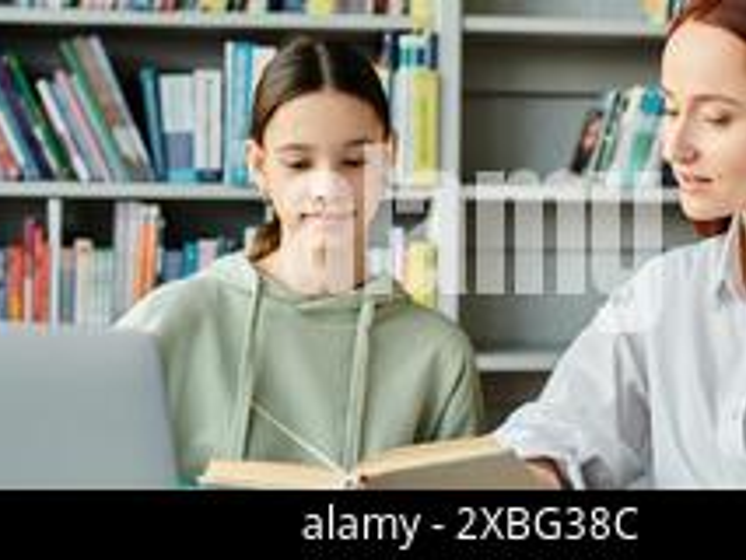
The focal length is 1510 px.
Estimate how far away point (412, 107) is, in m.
2.502
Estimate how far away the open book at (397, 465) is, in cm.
83.3
